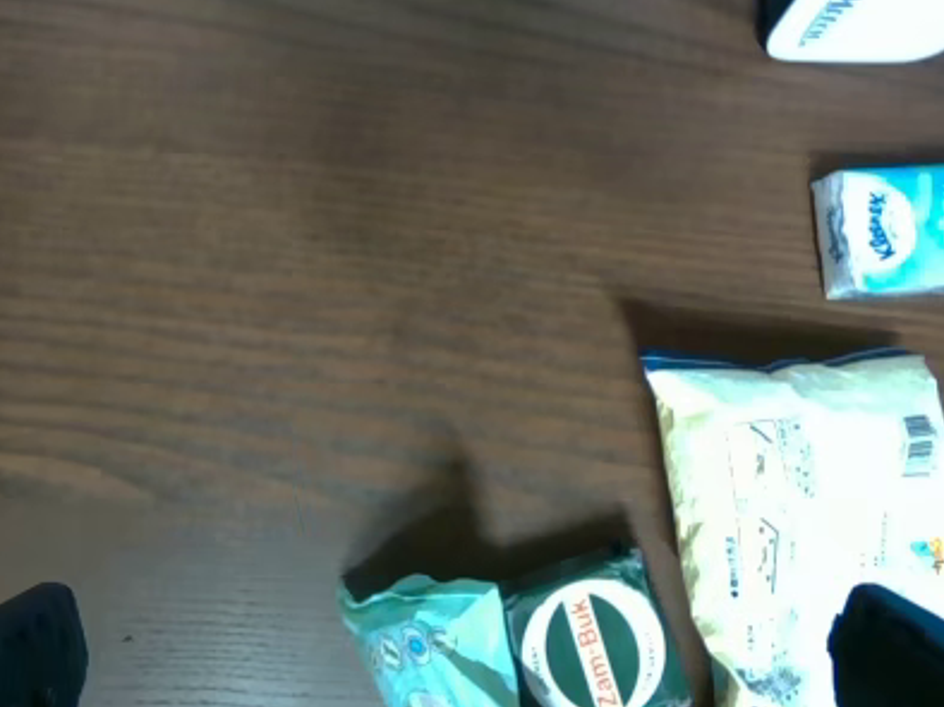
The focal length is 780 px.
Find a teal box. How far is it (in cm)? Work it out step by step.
Position in the image: (916, 236)
Edges: (910, 166), (918, 292)
Span in the image = √((918 − 910)² + (292 − 166)²) = 126 px
True span ≈ 5.2 cm
Depth = focal length × true span ÷ span in the image = 780 × 5.2 ÷ 126 = 32.2 cm
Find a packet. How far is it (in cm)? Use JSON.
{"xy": [811, 461], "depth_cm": 27.6}
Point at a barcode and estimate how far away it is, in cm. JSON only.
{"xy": [916, 425], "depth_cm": 29.4}
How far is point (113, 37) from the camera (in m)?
0.32
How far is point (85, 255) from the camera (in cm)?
31.1
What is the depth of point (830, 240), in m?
0.33
